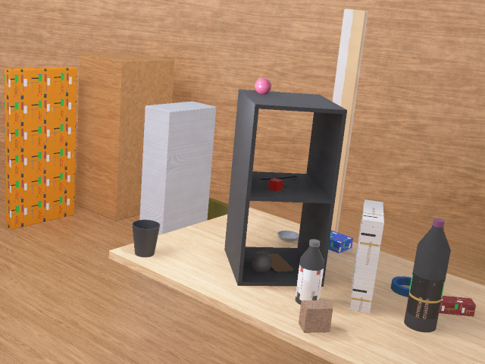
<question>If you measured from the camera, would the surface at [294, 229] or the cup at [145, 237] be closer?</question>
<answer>The cup at [145, 237]</answer>
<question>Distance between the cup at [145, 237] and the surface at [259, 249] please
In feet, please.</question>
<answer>1.3 ft</answer>
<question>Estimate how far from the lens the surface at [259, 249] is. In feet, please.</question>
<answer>7.3 ft</answer>
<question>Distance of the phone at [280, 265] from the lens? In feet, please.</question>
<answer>6.8 ft</answer>
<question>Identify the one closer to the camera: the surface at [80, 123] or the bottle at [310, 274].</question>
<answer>The bottle at [310, 274]</answer>
